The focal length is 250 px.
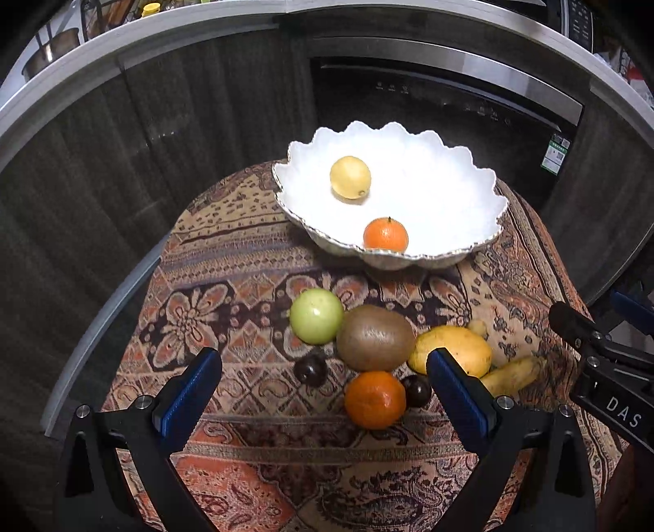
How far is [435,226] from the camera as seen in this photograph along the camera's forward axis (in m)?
0.288

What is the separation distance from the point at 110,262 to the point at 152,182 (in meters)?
0.152

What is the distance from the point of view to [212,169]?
0.427 m

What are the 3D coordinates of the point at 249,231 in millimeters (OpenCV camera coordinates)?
(-96, -60, 310)

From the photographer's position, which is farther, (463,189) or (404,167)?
(404,167)

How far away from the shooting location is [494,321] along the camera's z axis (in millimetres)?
216

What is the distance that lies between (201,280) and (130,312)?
0.251 m

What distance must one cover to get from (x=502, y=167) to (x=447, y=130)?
0.457ft

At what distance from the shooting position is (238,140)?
0.443m

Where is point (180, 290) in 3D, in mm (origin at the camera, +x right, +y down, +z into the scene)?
(-171, 14, 263)

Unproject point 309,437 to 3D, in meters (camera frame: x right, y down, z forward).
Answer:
(-0.012, 0.126, 0.171)

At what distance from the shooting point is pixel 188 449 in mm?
159

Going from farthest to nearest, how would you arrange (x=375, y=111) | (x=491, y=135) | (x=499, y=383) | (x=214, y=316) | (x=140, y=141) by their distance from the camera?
(x=375, y=111) > (x=491, y=135) > (x=140, y=141) > (x=214, y=316) > (x=499, y=383)

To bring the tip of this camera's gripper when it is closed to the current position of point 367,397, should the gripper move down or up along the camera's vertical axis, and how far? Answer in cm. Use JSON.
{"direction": "down", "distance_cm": 4.9}

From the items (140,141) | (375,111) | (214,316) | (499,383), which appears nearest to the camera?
(499,383)

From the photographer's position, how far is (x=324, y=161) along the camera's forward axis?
0.333 meters

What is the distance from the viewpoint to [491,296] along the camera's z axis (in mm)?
231

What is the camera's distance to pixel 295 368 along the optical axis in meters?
0.194

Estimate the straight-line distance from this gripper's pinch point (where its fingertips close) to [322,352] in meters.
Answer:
0.089

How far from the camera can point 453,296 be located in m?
0.238

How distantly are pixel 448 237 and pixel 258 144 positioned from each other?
1.474 feet

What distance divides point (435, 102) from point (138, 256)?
0.635 meters

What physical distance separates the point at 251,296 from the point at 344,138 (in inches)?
10.83

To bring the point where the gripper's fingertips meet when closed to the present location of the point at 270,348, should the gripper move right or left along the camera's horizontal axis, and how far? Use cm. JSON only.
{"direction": "left", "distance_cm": 4.8}

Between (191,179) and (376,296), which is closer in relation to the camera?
(376,296)

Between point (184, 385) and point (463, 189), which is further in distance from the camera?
point (463, 189)

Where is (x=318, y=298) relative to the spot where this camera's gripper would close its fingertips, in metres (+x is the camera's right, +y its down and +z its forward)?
(-0.004, -0.019, 0.073)
